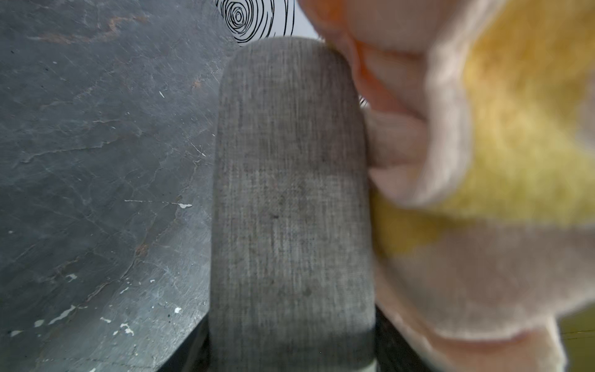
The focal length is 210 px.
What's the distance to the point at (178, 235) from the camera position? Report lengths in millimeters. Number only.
228
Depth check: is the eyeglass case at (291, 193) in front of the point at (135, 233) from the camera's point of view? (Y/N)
Y
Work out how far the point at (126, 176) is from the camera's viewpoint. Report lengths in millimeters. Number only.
208
